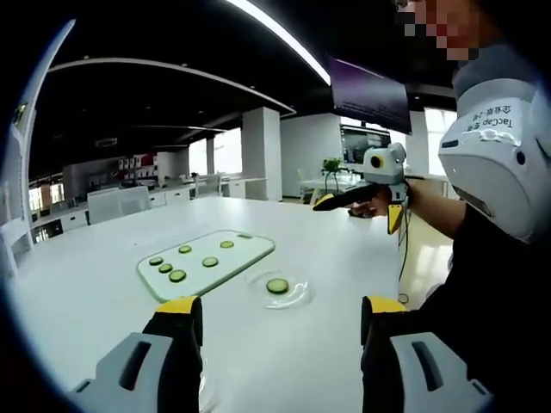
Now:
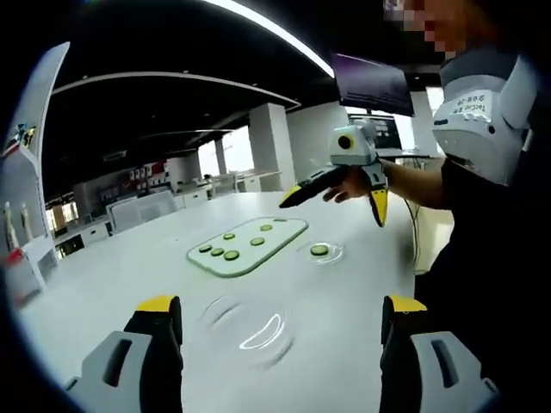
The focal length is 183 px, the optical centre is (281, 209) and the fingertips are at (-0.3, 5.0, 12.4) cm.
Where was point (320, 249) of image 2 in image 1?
[279, 285]
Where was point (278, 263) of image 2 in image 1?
[224, 296]
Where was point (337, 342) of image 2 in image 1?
out of view
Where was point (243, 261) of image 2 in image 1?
[187, 285]
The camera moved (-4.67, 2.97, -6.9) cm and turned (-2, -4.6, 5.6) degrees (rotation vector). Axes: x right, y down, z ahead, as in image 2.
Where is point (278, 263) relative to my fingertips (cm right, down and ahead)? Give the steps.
Same point in image 1: (224, 296)
Lens distortion: too large to triangulate
Estimated depth ≈ 31.7 cm
Right of the camera ≈ -0.5 cm
Down from the camera ≈ 9.6 cm
From the fingertips = (right, down, depth) − fingertips = (-0.5, 9.6, 31.7) − (-0.3, 5.0, 12.4) = (-0.2, 4.6, 19.3) cm
Would closing now pinch that exact spot? no
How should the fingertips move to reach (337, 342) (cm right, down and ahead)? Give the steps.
Same point in image 1: out of view, so can't triangulate
Estimated depth ≈ 14.2 cm
Right of the camera ≈ 5.7 cm
Down from the camera ≈ 13.4 cm
From the fingertips = (right, down, depth) − fingertips = (5.7, 13.4, 14.2) − (-0.3, 5.0, 12.4) = (6.0, 8.4, 1.8) cm
Would closing now pinch that exact spot? no
